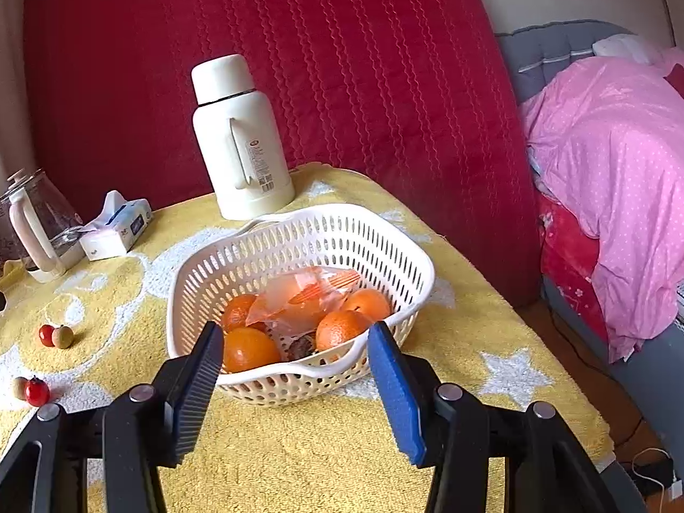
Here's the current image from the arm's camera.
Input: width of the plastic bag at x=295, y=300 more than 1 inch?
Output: yes
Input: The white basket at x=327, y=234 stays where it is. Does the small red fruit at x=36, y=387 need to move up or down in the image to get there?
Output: up
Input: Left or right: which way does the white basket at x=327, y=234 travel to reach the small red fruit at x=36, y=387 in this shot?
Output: left
